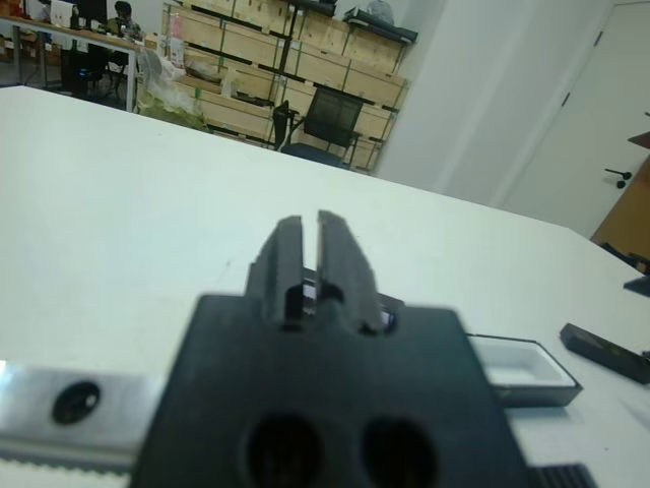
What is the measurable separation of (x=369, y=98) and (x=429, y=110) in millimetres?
498

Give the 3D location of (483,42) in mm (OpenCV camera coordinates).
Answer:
(1324, -1525, 2220)

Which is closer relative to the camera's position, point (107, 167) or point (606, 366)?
point (606, 366)

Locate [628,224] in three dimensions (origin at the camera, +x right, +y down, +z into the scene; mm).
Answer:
(1501, -101, 1358)

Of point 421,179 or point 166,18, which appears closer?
point 166,18

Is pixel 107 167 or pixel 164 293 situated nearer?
pixel 164 293

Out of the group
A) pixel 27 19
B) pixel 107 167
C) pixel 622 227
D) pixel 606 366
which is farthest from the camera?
pixel 27 19

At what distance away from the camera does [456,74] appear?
2318mm

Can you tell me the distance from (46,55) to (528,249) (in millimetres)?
3969

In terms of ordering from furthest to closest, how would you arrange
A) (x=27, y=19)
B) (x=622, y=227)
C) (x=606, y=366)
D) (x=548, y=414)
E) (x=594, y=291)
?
(x=27, y=19)
(x=622, y=227)
(x=594, y=291)
(x=606, y=366)
(x=548, y=414)

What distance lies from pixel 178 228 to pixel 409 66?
276.4 centimetres

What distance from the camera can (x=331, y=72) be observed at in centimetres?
242.4

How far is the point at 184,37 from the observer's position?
7.267ft

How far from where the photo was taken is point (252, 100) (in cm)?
247.8

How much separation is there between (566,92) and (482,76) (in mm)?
749

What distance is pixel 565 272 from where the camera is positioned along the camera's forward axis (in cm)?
50.6

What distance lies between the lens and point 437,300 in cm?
31.3

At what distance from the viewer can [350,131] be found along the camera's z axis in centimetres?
235.4

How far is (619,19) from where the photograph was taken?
205.3cm

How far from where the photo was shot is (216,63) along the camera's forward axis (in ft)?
7.592

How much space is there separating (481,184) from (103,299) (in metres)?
3.119

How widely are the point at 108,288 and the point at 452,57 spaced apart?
2.810m

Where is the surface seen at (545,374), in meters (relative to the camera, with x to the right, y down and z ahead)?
(0.184, 0.100, 0.229)
